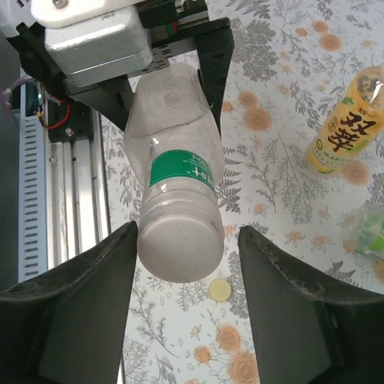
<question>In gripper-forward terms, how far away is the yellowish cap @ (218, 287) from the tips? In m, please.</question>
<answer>0.093 m</answer>
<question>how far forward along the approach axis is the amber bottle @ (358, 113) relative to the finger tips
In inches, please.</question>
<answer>8.0 in</answer>
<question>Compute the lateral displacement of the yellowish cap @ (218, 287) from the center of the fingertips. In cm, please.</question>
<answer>right: 3.7 cm</answer>
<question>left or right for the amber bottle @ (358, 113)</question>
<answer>right</answer>
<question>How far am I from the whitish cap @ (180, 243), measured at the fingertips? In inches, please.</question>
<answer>0.5 in</answer>
